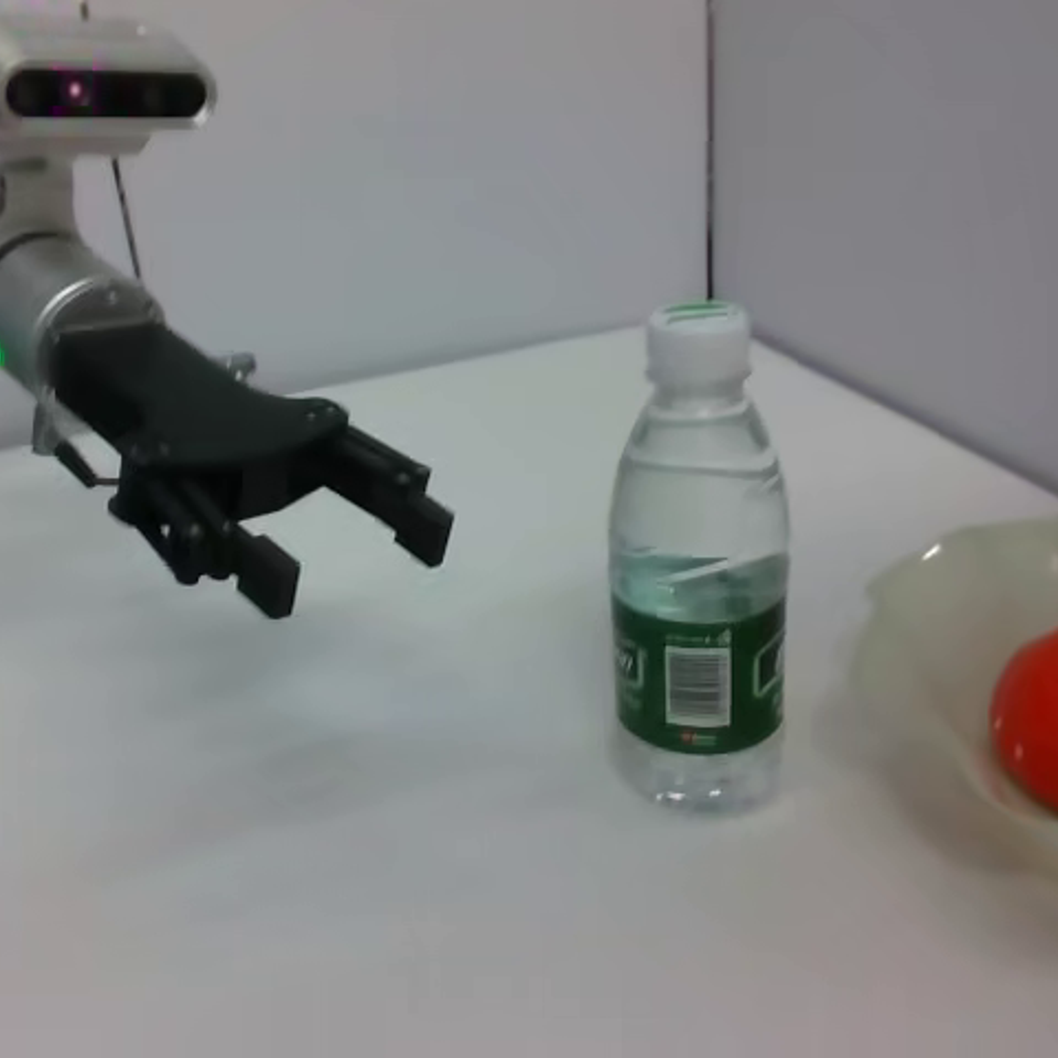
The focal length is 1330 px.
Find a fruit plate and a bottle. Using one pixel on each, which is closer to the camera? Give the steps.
Fruit plate: at (955, 607), depth: about 51.8 cm
Bottle: at (699, 527), depth: about 44.1 cm
Comparison: 44.1 < 51.8
Closer to the camera: bottle
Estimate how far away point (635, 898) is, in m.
0.449
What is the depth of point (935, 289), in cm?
74.0
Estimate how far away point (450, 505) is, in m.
0.734
